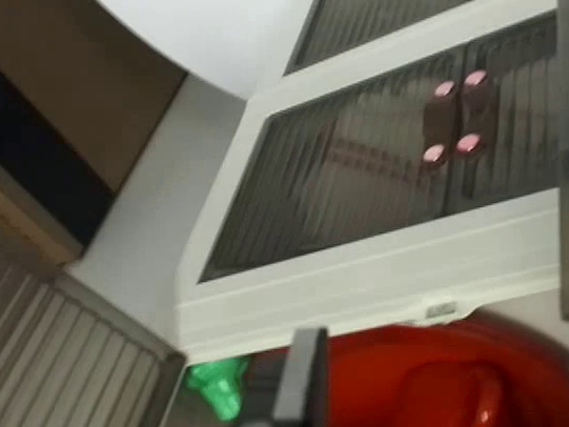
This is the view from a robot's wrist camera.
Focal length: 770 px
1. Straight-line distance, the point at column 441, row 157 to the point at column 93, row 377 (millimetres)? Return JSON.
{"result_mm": 276}
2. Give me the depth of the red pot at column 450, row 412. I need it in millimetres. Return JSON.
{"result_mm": 480}
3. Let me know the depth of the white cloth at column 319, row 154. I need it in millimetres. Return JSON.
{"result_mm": null}
